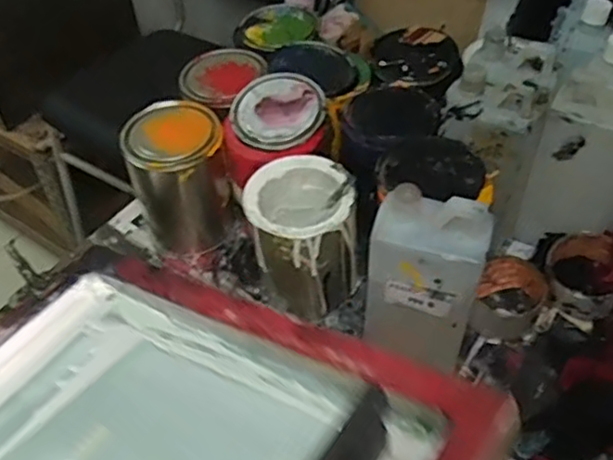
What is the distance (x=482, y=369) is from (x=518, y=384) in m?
0.038

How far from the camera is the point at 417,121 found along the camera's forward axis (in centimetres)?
70.8

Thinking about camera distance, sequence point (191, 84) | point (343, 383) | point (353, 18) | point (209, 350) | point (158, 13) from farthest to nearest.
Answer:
point (158, 13) > point (353, 18) > point (191, 84) > point (209, 350) > point (343, 383)

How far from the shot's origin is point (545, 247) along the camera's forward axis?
0.719 metres

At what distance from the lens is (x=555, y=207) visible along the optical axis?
84.9 cm

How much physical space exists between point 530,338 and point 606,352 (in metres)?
0.080

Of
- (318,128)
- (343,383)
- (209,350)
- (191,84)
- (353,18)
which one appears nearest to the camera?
(343,383)

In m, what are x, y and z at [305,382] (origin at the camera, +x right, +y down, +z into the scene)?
(-0.001, 0.122, 0.513)

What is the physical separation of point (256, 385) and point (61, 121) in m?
0.715

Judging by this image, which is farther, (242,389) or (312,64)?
(312,64)

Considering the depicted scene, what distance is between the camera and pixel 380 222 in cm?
52.0

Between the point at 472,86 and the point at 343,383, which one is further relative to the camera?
the point at 472,86

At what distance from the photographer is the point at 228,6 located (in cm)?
118.6

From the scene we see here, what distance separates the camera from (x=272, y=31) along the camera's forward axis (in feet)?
2.628

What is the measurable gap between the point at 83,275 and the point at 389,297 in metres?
0.340

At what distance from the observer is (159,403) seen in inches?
21.62

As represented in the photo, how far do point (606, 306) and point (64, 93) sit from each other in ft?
2.779

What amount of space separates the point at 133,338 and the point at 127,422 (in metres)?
0.099

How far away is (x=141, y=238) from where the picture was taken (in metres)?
0.777

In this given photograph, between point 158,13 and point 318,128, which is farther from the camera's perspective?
point 158,13

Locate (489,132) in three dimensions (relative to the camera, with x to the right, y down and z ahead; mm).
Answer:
(177, -95, 621)

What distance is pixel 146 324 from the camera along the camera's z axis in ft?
2.072

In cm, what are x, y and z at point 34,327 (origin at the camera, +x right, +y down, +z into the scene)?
(-27.8, 10.0, 65.6)
